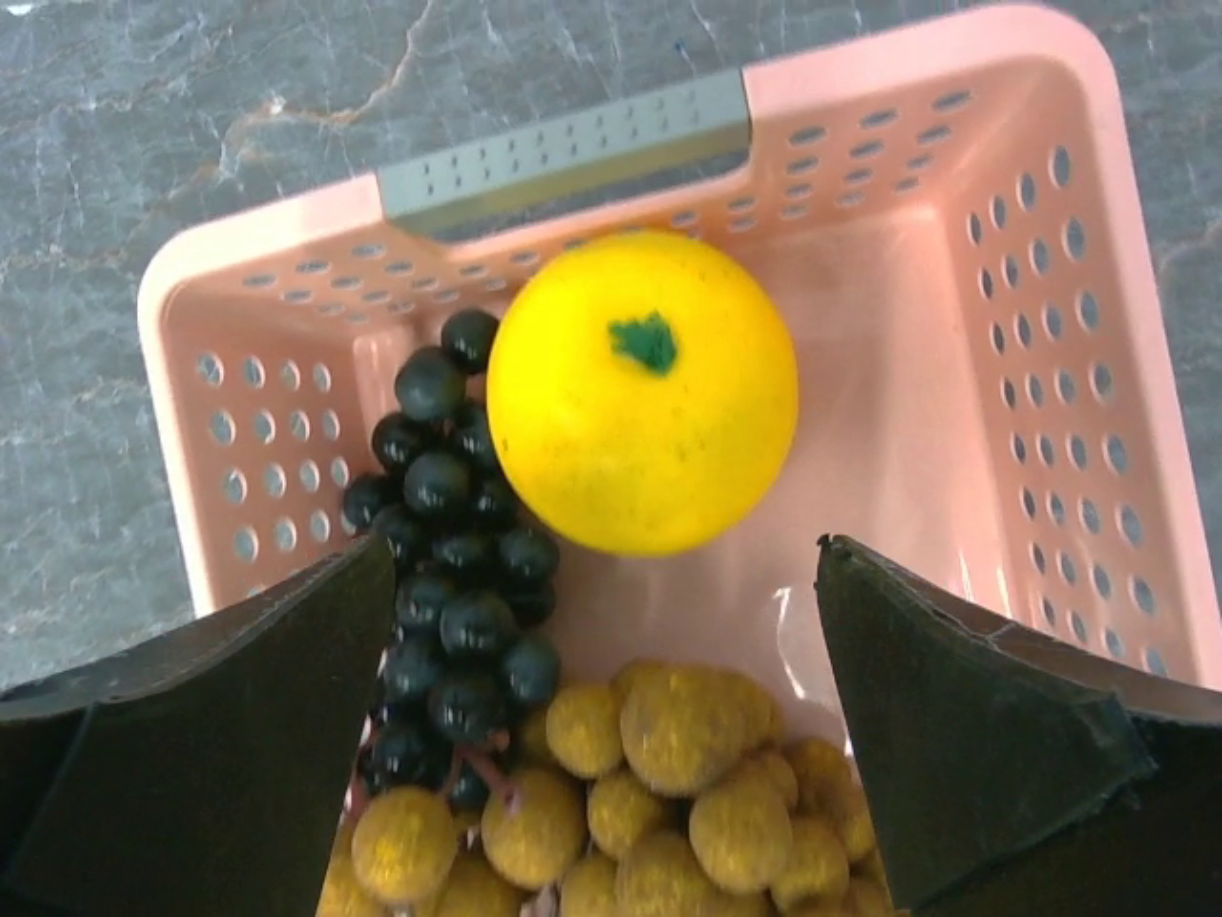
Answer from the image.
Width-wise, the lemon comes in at 7.3 centimetres.
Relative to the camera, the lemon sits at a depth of 15.9 centimetres.
